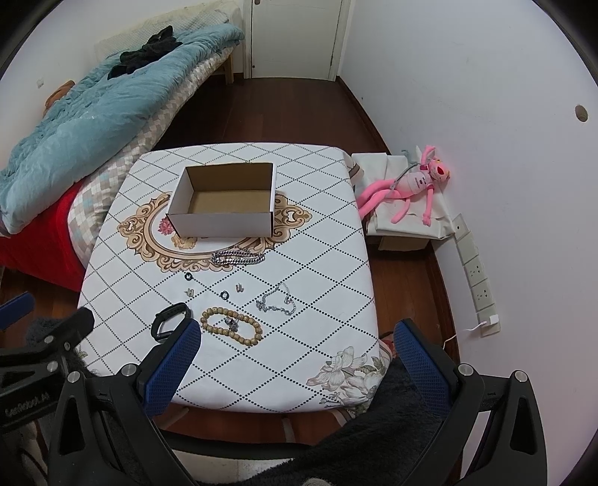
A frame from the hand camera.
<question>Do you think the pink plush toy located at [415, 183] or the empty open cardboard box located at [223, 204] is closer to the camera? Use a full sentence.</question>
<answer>Comparing the pink plush toy located at [415, 183] with the empty open cardboard box located at [223, 204], the nearer to the camera is the empty open cardboard box.</answer>
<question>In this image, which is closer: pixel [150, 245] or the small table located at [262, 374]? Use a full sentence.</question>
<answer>Looking at pixel [150, 245] and the small table located at [262, 374], what sits nearer the lens is the small table located at [262, 374].</answer>
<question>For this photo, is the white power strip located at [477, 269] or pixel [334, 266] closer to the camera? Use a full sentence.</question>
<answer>Between the white power strip located at [477, 269] and pixel [334, 266], the one more in the foreground is pixel [334, 266].</answer>
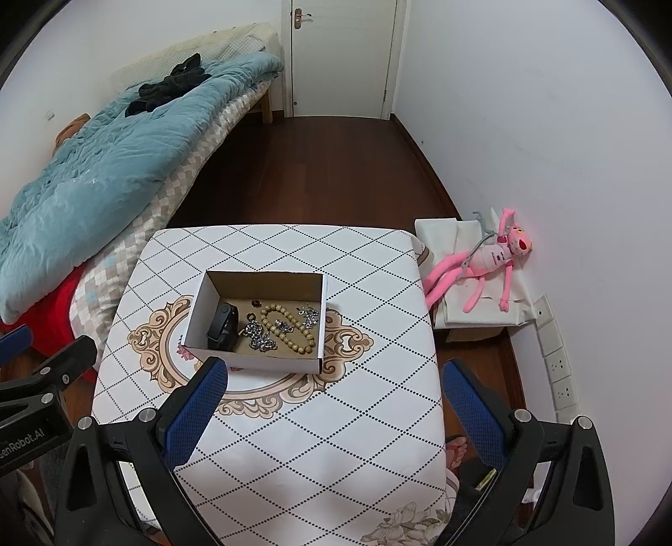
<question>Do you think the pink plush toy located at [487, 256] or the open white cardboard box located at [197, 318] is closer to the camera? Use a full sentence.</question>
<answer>Comparing the pink plush toy located at [487, 256] with the open white cardboard box located at [197, 318], the nearer to the camera is the open white cardboard box.</answer>
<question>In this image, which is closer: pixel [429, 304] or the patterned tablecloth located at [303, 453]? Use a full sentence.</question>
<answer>Looking at pixel [429, 304] and the patterned tablecloth located at [303, 453], what sits nearer the lens is the patterned tablecloth located at [303, 453].</answer>
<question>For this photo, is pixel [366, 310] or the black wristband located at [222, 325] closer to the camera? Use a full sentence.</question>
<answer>Between pixel [366, 310] and the black wristband located at [222, 325], the one more in the foreground is the black wristband located at [222, 325].</answer>
